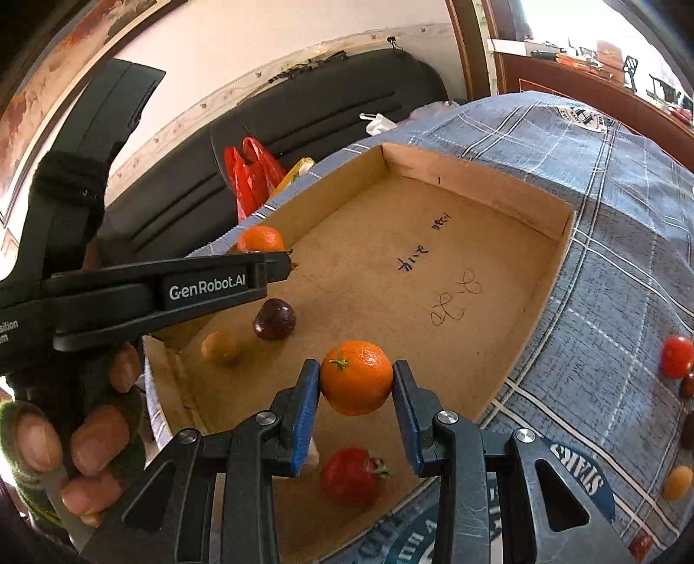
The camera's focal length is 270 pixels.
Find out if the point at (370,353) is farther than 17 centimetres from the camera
Nope.
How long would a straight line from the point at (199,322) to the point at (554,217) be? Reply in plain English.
Looks like 31.0 centimetres.
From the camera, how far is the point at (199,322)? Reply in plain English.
Approximately 20.9 centimetres.
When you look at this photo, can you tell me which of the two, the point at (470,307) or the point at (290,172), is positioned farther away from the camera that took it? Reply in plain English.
The point at (290,172).
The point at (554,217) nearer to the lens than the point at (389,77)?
Yep.
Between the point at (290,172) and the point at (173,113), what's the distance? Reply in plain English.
About 76.4 centimetres apart.
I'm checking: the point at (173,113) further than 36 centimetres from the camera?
Yep.
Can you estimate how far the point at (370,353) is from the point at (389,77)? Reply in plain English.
My estimate is 122.3 centimetres.
